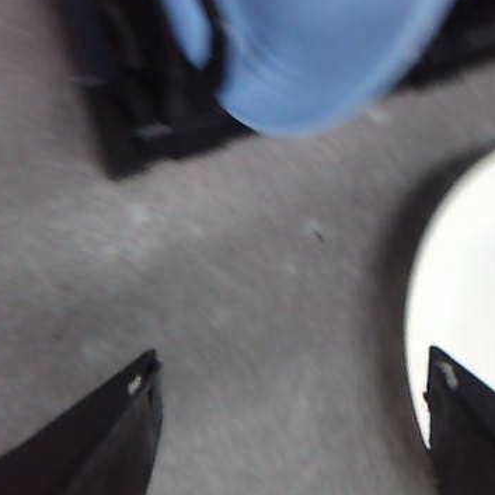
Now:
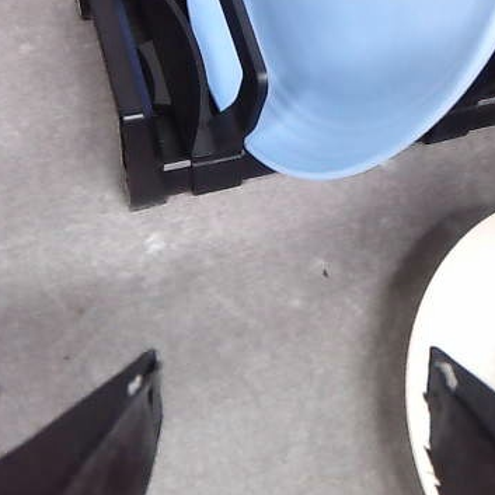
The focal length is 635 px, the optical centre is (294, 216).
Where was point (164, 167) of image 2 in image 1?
[141, 134]
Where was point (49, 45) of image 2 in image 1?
[16, 15]
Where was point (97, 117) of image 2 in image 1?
[68, 85]
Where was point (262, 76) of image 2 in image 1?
[228, 30]
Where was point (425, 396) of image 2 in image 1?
on the gripper
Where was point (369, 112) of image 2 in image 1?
[345, 61]
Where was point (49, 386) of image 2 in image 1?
[41, 366]
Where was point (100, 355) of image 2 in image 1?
[90, 331]
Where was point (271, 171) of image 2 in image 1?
[255, 131]
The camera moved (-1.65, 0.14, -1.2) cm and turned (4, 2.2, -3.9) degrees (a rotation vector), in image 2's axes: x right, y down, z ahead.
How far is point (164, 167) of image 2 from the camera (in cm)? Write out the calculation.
Same point in image 1: (141, 134)
Lens distortion: small
With the camera's turn undone = (141, 134) rotated by (-4, -2.2, 3.9) degrees = (121, 167)
Shift in x = 121 - 164 = -43 px
Pixels from centre = 121 - 294 = -173 px
Depth = (focal length × move right - pixels from centre × move ahead) / shift = (635 × (-1.65) - (-173) × (-1.2)) / (-43) = (-1047.75 - 207.6) / (-43) = -1255.35 / (-43) = 29.2 cm
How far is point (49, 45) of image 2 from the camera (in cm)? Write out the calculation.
Same point in image 1: (16, 15)
Lens distortion: small
With the camera's turn undone = (16, 15) rotated by (-4, -2.2, 3.9) degrees = (5, 41)
Shift in x = 5 - 49 = -44 px
Pixels from centre = 5 - 294 = -289 px
Depth = (focal length × move right - pixels from centre × move ahead) / shift = (635 × (-1.65) - (-289) × (-1.2)) / (-44) = (-1047.75 - 346.8) / (-44) = -1394.55 / (-44) = 31.7 cm
